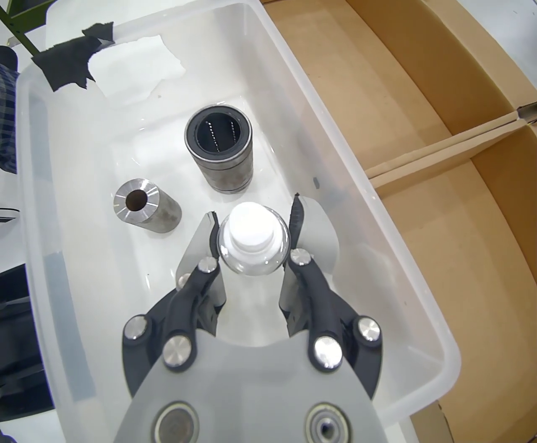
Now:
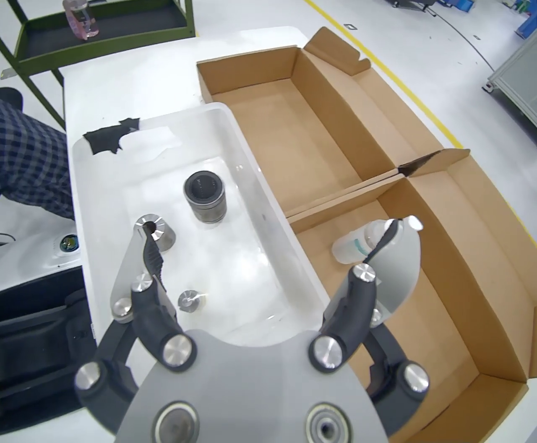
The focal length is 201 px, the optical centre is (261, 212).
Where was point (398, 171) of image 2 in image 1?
[518, 115]
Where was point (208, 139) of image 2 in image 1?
[224, 65]
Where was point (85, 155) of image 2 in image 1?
[43, 93]
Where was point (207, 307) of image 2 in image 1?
[228, 314]
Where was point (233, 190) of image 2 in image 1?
[262, 143]
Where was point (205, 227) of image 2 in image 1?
[223, 199]
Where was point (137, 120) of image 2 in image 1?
[110, 25]
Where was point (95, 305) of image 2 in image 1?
[46, 330]
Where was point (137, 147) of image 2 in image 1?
[118, 78]
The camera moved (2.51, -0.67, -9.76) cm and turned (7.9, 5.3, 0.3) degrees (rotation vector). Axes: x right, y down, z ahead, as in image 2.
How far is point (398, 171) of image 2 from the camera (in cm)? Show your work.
Same point in image 1: (518, 115)
Lens distortion: too large to triangulate
Estimated depth ≈ 28.8 cm
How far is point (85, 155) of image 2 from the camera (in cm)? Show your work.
Same point in image 1: (43, 93)
Lens distortion: too large to triangulate
Estimated depth ≈ 24.1 cm
